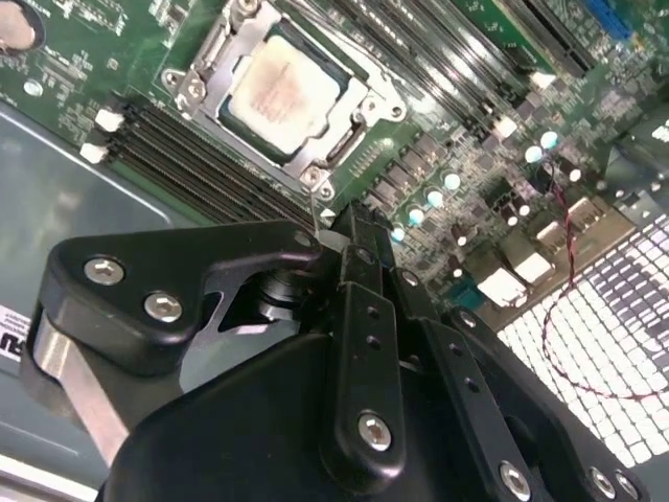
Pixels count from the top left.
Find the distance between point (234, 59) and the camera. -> Around 7.3 inches.
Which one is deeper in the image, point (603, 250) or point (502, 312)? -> It's point (502, 312).
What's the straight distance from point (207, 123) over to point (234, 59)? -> Around 1.4 inches.
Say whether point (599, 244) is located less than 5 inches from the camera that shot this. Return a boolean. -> False
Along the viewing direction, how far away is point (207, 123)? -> Close to 8.1 inches.
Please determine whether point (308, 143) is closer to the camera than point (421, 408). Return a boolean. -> False
